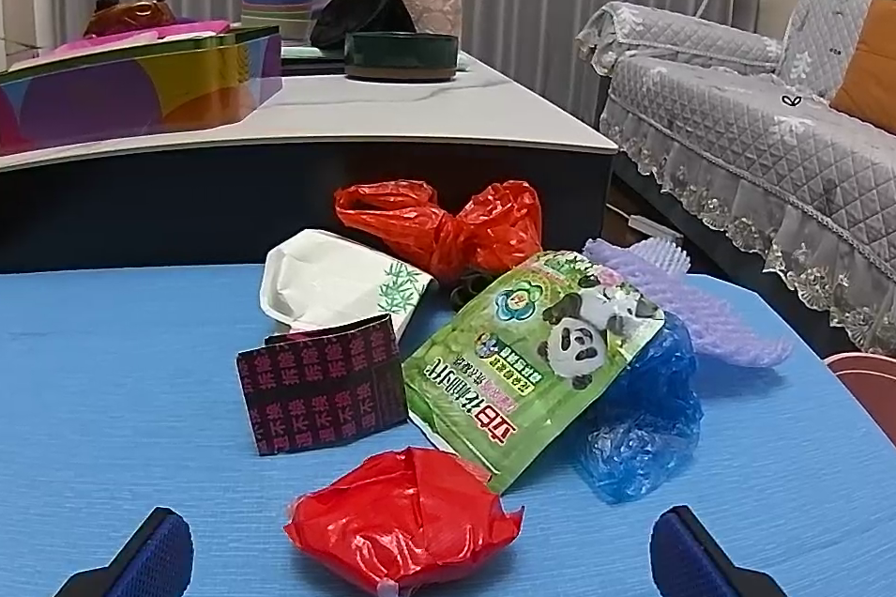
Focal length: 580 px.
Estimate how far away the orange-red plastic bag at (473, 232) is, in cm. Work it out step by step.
True span ≈ 11.9 cm
Endpoints: (355, 232), (542, 232)
Span in the image = 542 − 355 = 187 px
Distance = focal length × true span / span in the image = 580 × 11.9 / 187 = 36.9 cm
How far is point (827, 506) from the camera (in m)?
0.23
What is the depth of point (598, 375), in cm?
25.4
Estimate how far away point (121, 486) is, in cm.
23.6
